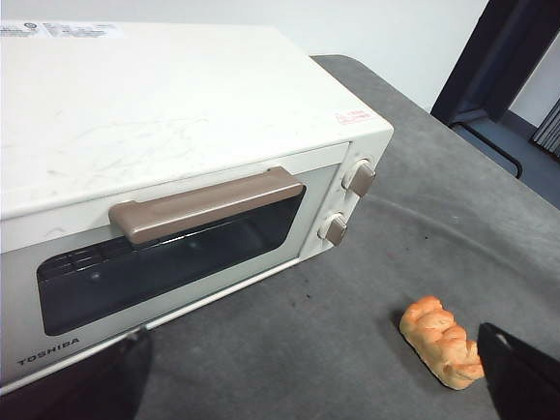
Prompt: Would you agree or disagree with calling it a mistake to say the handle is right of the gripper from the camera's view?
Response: agree

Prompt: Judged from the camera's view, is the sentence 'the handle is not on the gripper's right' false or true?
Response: true

